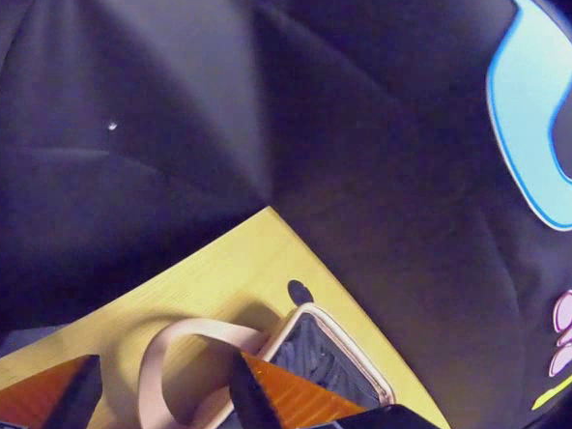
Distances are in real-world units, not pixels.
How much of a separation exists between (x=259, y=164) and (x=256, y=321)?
9.35 inches

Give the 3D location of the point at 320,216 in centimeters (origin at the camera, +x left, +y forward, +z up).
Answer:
(-5.0, 44.5, -0.4)

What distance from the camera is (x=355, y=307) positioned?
47.8cm

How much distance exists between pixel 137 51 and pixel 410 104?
30.7 cm

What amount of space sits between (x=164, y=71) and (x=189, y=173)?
167 millimetres

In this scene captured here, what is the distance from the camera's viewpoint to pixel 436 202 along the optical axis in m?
0.354

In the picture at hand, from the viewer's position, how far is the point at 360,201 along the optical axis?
40.3 cm

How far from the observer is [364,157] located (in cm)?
36.8

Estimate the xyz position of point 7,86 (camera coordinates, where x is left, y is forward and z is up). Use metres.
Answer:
(0.281, 0.204, 0.170)

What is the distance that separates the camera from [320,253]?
0.478m

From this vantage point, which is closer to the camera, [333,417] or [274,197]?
[333,417]

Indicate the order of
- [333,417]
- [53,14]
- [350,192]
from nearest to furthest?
[333,417]
[53,14]
[350,192]

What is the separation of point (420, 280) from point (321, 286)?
6.01 inches

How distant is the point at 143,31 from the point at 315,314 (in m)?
0.374

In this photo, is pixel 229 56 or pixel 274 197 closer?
pixel 229 56

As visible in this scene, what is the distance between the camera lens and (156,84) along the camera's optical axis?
30.5 cm

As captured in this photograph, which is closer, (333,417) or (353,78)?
(333,417)

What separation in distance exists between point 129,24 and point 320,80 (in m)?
0.225

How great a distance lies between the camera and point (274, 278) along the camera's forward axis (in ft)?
1.299

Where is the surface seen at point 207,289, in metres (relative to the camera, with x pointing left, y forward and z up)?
(0.080, 0.311, -0.090)

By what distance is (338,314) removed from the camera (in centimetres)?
44.1

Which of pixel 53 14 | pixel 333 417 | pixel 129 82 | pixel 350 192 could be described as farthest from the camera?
pixel 350 192

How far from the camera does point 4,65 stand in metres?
0.187
